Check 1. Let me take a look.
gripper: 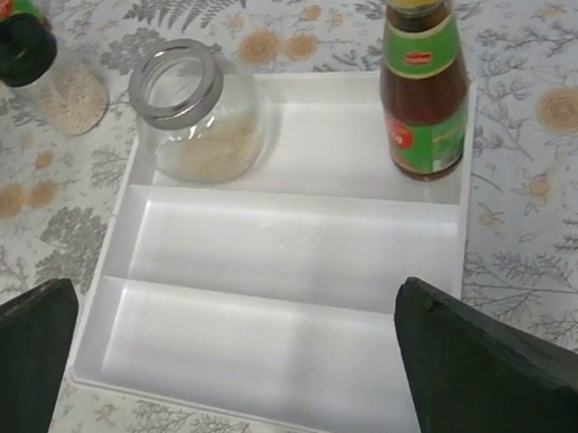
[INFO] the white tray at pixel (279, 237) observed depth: 17.6 inches.
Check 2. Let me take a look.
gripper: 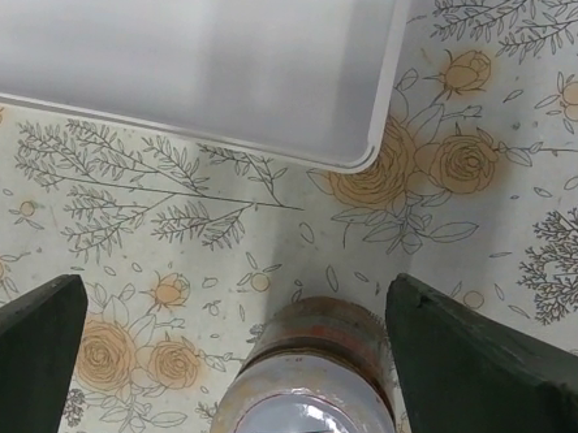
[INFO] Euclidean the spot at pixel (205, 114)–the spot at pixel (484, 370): 8.0 inches.
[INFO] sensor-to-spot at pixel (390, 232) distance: 10.4 inches.
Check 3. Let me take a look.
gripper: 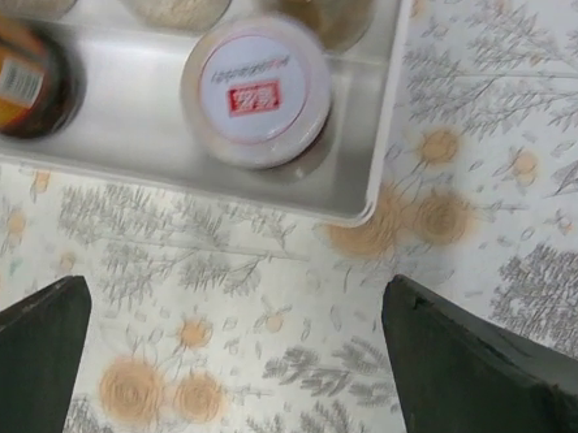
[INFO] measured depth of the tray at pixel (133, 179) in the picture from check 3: 12.9 inches.
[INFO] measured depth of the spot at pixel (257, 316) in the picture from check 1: 16.8 inches.
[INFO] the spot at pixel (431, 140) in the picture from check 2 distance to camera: 10.1 inches.
